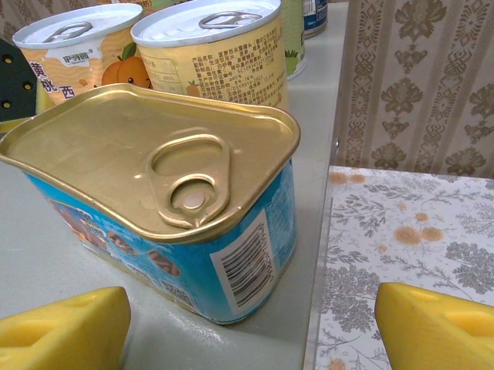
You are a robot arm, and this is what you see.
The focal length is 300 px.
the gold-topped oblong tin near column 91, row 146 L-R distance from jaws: left by 5cm
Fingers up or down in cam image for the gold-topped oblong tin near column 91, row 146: up
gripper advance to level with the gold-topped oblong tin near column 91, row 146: 2cm
